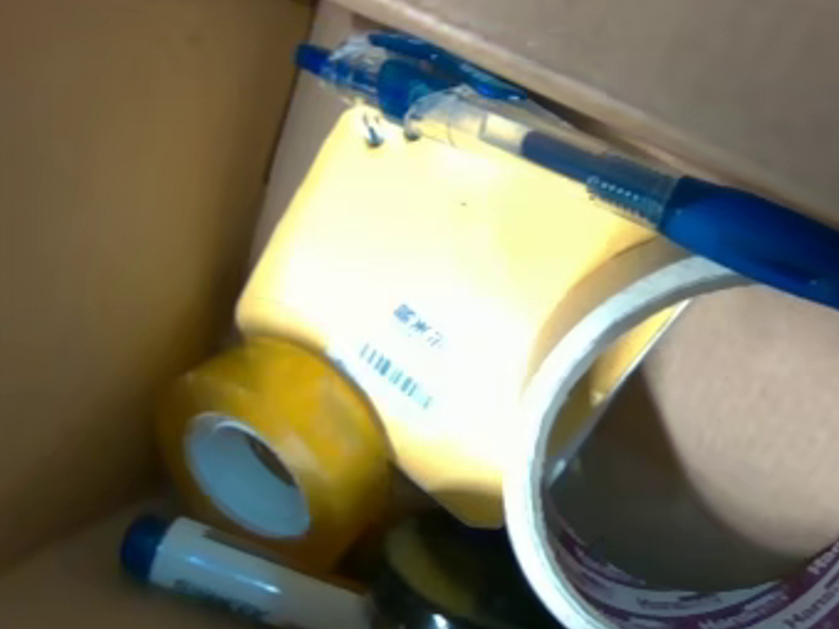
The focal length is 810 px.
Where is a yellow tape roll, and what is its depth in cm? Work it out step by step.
Position in the image: (271, 437)
Opposite edges: (193, 369), (358, 534)
Apparent size = sqrt((358 - 193)**2 + (534 - 369)**2) = 233 px
Actual size ~ 5.3 cm
Distance from the camera = focal length * actual size / apparent size = 810 * 5.3 / 233 = 18.4 cm
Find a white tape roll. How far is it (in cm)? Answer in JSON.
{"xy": [793, 625], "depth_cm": 16.5}
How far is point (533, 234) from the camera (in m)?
0.16
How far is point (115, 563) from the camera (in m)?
0.19
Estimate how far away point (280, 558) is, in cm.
18.7
